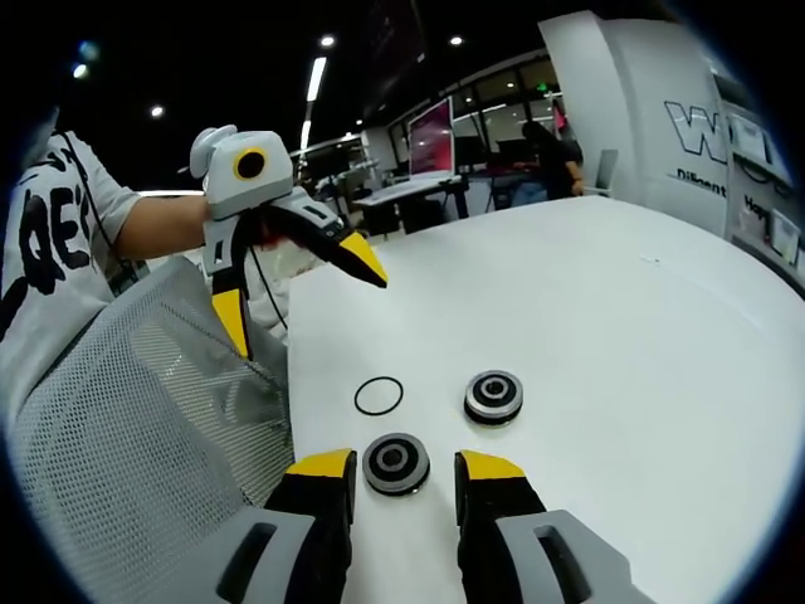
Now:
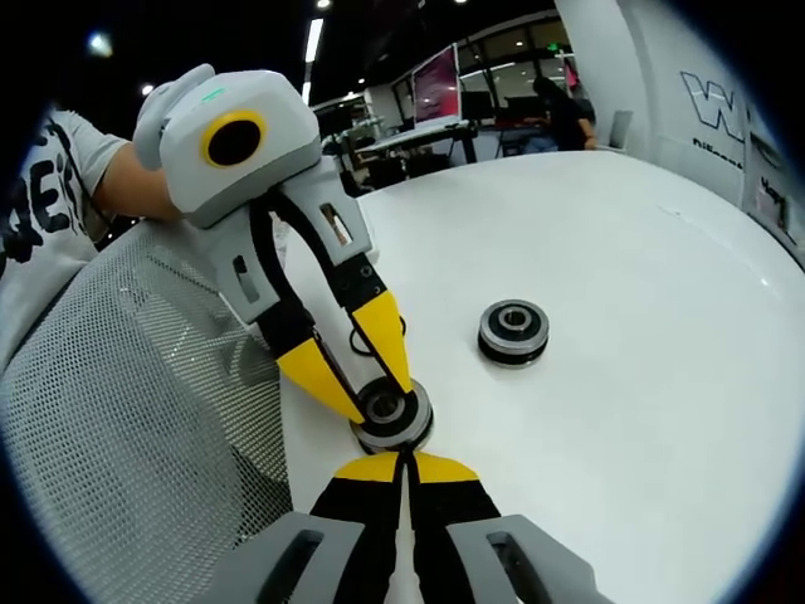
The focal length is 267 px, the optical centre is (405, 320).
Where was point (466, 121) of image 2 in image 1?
[458, 176]
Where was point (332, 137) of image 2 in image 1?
[329, 179]
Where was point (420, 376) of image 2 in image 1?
[416, 433]
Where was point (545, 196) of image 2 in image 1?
[530, 256]
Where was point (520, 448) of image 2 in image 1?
hidden
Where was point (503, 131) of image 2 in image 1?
[494, 177]
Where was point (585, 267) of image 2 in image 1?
[562, 330]
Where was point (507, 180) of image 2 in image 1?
[496, 238]
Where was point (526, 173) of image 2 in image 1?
[514, 228]
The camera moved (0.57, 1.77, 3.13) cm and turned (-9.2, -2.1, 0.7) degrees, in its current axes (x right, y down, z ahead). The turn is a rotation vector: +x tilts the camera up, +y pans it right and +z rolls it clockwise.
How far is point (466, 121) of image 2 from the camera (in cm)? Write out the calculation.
In image 1: (458, 176)
Lens distortion: too large to triangulate
Estimated depth ~ 51.3 cm
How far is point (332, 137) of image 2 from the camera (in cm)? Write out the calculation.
In image 1: (329, 179)
Lens distortion: too large to triangulate
Estimated depth ~ 267.2 cm
